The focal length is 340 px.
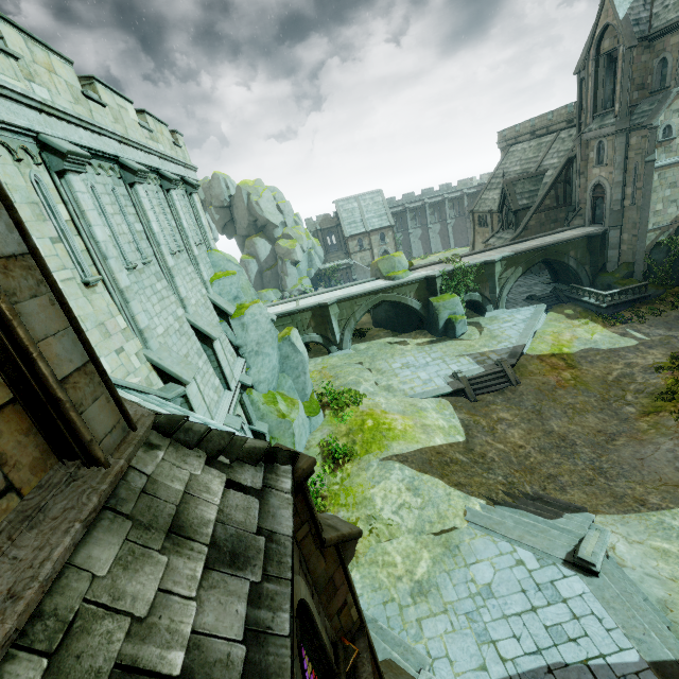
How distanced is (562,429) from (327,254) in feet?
170

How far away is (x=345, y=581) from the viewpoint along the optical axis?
208 inches

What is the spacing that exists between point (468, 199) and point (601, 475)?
5885cm

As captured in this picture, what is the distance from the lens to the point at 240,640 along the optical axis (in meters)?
2.38

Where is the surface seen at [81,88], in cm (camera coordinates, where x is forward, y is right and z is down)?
(905, -688, -669)

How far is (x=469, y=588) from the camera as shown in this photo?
1104 centimetres

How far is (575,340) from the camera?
25.5 metres

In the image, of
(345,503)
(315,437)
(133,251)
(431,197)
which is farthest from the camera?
(431,197)

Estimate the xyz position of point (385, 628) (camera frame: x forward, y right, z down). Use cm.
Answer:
(1048, 143, 893)

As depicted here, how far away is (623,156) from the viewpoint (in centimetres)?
2683

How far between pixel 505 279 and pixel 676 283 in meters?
12.8

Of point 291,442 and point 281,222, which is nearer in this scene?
point 291,442

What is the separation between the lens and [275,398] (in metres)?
17.1

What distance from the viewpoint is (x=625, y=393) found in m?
19.7

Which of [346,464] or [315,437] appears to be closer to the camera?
[346,464]

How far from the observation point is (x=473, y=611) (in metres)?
10.4

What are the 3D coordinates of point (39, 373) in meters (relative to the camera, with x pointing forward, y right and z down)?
(2.41, -2.13, 0.24)

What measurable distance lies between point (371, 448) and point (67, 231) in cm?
1435

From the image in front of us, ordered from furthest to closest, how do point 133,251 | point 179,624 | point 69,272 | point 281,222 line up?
point 281,222, point 133,251, point 69,272, point 179,624

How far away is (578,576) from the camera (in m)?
10.6

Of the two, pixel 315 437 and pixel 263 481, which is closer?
pixel 263 481

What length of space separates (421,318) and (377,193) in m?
36.4

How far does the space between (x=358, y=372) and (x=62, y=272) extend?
66.0 ft
